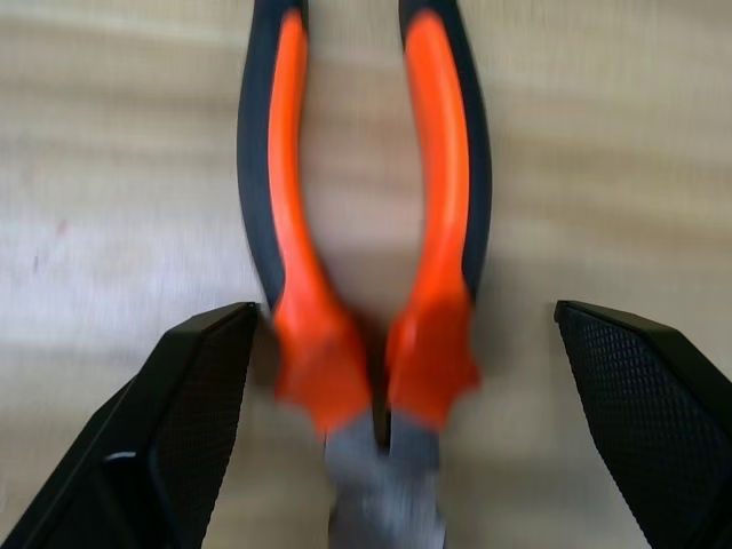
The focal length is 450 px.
For this image, determine the depth of the spot at (586, 309). Approximately 0.09 m.
Give the depth of the orange-handled pliers at (439, 300) relative to the camera. Approximately 0.09 m.
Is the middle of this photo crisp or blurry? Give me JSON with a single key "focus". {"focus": "blurry"}
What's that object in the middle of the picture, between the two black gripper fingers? a pair of pliers
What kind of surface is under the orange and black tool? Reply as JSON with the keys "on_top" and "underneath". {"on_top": "orange and black tool", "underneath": "light wood-grain surface"}
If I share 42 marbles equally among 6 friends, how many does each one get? Each friend gets 7 marbles.
